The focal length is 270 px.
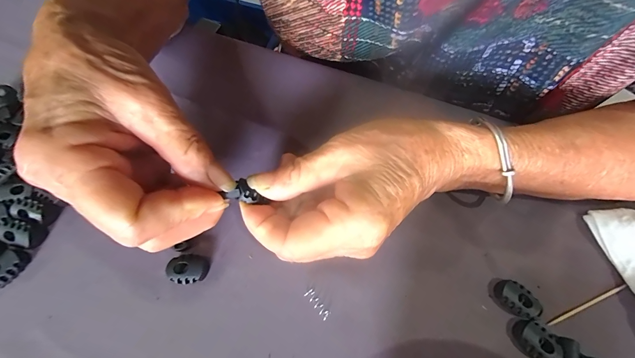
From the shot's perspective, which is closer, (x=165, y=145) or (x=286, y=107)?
(x=165, y=145)

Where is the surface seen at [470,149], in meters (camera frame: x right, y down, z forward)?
(0.083, -0.016, 0.149)

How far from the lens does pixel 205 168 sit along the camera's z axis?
0.451 ft

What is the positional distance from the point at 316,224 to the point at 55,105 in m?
0.12

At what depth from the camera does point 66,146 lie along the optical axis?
0.345ft

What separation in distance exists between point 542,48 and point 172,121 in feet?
0.74

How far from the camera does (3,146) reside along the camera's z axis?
0.629ft

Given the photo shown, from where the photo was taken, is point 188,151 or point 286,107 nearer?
point 188,151

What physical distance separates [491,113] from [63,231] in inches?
12.81

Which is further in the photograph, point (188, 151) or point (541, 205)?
point (541, 205)

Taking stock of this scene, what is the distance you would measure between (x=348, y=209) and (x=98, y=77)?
12.2 centimetres

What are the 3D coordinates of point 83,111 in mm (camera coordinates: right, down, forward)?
(-96, -27, 112)

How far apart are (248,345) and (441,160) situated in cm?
14.7

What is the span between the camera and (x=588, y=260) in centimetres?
17.9

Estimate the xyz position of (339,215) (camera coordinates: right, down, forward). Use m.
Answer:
(0.010, 0.017, 0.126)

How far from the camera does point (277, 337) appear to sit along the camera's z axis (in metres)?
0.16

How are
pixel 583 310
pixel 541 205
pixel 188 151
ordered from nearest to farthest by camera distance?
pixel 188 151, pixel 583 310, pixel 541 205

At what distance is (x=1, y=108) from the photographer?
0.20 m

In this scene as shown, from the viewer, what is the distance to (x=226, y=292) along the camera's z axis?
16.5 cm

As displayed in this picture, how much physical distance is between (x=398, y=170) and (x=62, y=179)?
14.0 centimetres

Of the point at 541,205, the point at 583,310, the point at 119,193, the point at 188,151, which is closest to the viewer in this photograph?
the point at 119,193

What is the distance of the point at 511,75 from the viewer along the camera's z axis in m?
0.20

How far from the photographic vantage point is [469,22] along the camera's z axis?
0.552ft
